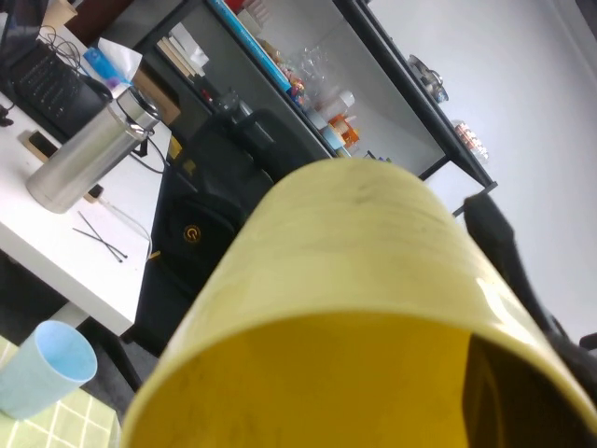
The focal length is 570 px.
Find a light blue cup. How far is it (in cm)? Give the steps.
Pixel: (47, 368)
Edge pixels: (22, 343), (59, 398)
Span in pixels = √((59 − 22)² + (398 − 343)²) = 66 px
Physical span ≈ 7.4 cm
Depth = focal length × physical span ÷ span in pixels = 570 × 7.4 ÷ 66 = 63.9 cm
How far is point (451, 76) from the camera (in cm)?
228.4
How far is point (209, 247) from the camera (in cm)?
220.9
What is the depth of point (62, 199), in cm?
104.1
